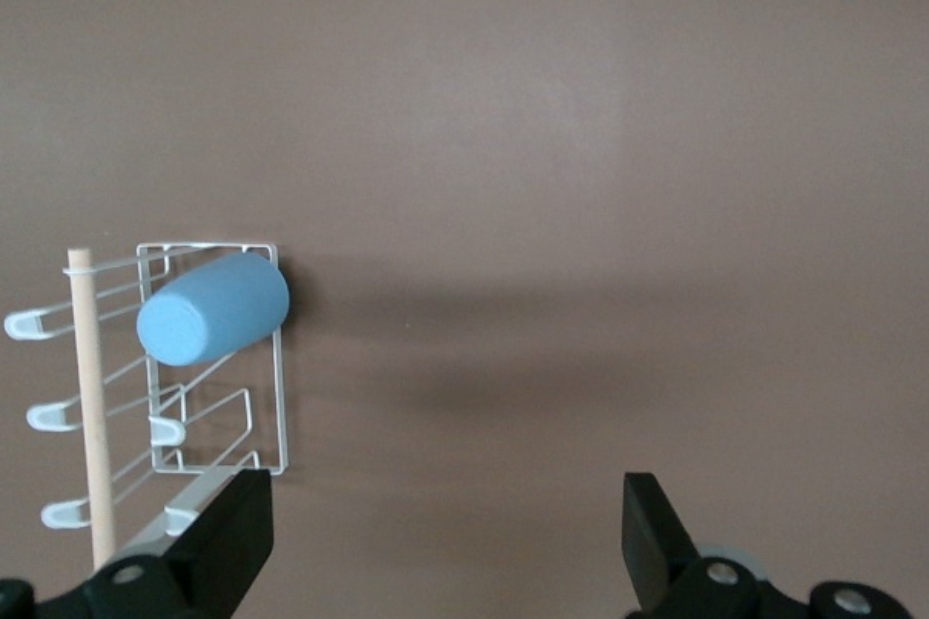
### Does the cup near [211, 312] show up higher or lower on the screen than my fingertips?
higher

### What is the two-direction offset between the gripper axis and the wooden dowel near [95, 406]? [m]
left: 0.263 m, down: 0.063 m

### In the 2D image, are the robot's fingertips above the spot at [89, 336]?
no

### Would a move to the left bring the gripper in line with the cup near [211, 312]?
yes

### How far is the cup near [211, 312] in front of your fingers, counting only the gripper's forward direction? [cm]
26.4 cm

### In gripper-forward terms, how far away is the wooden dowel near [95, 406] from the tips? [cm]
24.1 cm

